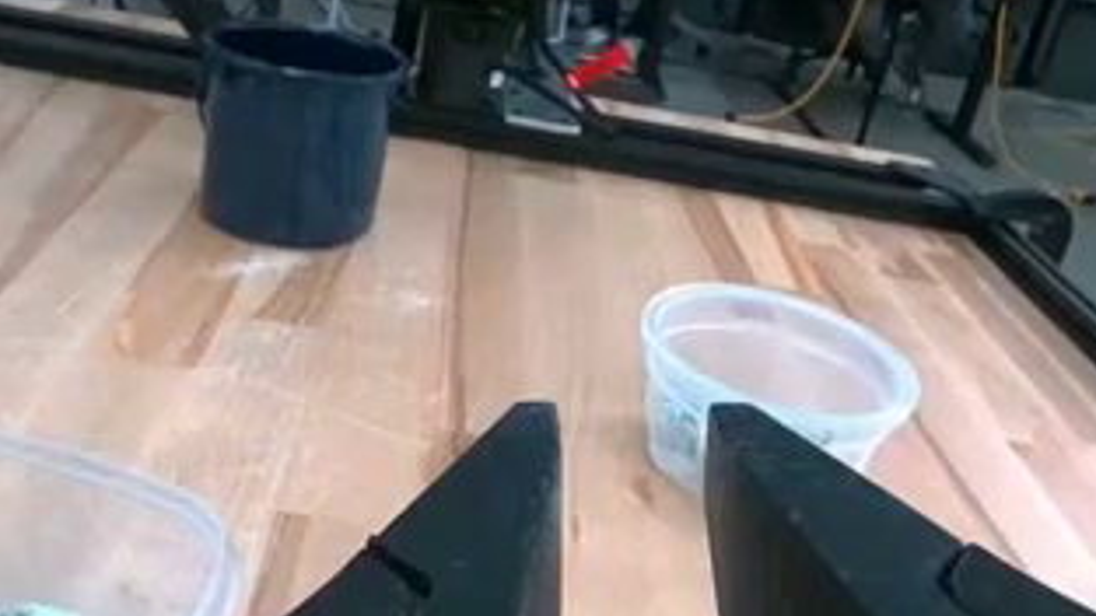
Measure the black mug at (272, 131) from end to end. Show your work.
True span ≈ 8.4 cm
Endpoints: (204, 118), (382, 154)
Span in the image = √((382 − 204)² + (154 − 118)²) = 182 px
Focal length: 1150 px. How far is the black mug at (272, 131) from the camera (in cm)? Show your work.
Distance = focal length × true span ÷ span in the image = 1150 × 8.4 ÷ 182 = 53.1 cm
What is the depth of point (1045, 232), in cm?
77.9
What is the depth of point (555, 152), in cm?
73.9
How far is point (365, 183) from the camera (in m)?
0.561
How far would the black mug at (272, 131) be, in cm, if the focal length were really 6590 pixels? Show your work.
Distance = focal length × true span ÷ span in the image = 6590 × 8.4 ÷ 182 = 304.2 cm
